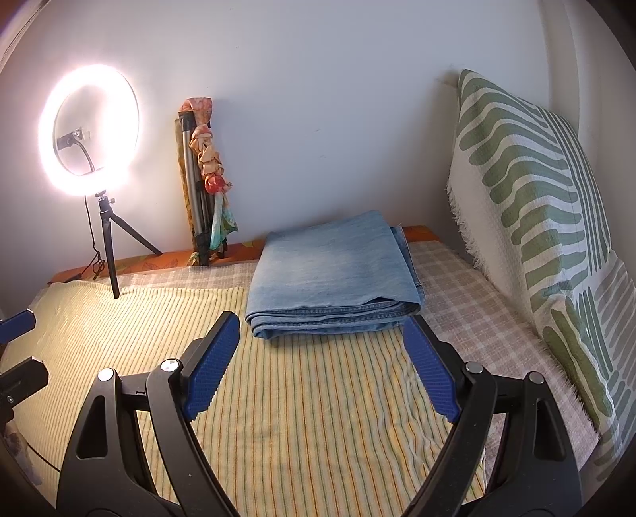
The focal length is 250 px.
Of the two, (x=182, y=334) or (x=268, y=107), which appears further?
(x=268, y=107)

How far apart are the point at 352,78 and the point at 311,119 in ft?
0.421

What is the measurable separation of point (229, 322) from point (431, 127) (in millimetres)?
609

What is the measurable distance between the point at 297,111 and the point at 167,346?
47.0 centimetres

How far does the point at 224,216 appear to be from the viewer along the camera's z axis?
439 mm

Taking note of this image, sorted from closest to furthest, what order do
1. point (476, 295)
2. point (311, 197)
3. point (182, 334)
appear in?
point (182, 334) < point (476, 295) < point (311, 197)

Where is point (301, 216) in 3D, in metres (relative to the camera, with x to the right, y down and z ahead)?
(-0.045, -0.077, 0.541)

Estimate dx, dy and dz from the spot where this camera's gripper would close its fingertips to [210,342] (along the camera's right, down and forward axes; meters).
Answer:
(-0.045, -0.001, -0.045)

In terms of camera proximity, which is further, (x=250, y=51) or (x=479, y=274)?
(x=479, y=274)

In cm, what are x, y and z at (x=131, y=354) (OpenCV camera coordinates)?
(-28.8, 15.4, 26.4)

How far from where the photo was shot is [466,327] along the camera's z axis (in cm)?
32.9

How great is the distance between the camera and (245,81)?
0.368 meters

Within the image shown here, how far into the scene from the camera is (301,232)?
50.0 cm

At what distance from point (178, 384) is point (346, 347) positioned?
26.7cm

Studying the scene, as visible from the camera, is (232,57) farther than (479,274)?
No

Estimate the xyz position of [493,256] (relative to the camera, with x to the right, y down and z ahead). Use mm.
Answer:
(346, 10, 411)

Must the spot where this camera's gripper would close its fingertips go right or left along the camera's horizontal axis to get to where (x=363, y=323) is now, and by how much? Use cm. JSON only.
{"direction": "right", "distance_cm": 5.2}

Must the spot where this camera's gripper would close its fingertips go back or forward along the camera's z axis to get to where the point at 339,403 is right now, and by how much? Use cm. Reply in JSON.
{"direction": "forward", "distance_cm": 10.7}

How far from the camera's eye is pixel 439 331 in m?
0.329

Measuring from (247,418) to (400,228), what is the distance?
39.9 centimetres

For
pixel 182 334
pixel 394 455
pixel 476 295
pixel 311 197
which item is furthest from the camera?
pixel 311 197

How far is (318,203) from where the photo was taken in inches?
21.04

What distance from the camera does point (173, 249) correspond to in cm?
49.9

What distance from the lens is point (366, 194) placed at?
0.552m

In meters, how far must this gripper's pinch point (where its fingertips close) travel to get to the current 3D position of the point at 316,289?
0.216

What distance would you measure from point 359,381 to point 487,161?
49.5cm

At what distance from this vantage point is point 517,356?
0.267 m
